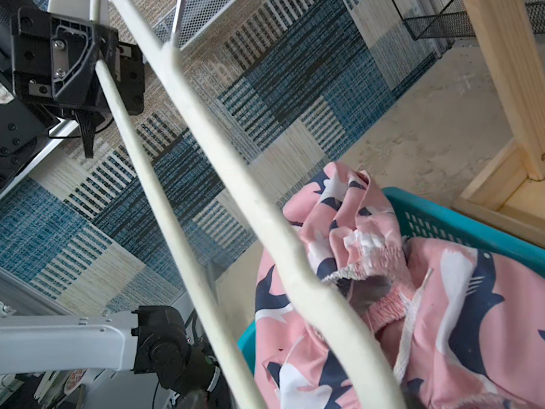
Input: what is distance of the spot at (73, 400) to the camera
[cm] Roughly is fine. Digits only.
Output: 82
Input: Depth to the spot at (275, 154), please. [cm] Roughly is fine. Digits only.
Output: 81
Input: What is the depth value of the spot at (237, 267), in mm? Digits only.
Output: 759
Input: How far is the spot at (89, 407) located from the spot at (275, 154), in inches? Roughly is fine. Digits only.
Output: 26
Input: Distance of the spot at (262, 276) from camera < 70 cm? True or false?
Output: true
